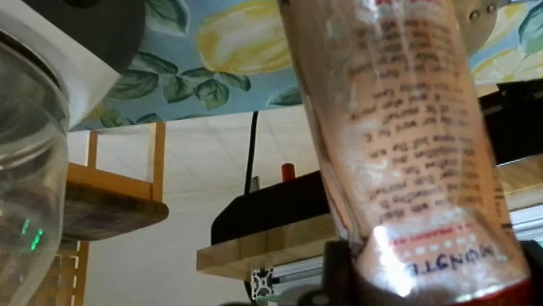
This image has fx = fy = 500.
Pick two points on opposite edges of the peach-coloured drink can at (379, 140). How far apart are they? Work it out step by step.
Physical span ≈ 5.1 cm
Edge pixels: (318, 156), (481, 114)
Apparent span = √((481 - 318)² + (156 - 114)²) = 168 px
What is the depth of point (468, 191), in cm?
13.9
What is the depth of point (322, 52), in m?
0.148
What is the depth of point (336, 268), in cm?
13.9
